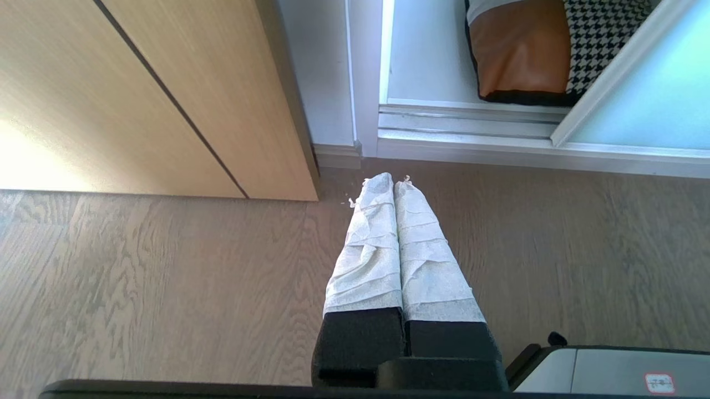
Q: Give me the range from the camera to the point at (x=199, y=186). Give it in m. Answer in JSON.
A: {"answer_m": 0.732}
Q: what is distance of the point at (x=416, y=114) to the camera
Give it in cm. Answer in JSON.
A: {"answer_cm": 80.5}
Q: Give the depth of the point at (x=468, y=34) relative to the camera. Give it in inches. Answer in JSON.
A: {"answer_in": 32.3}
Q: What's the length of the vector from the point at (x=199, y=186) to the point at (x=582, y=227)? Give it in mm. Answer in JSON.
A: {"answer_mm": 813}
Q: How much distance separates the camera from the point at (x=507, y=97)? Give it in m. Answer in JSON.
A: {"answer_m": 0.743}
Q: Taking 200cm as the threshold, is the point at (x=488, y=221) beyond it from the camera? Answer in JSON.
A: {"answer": false}
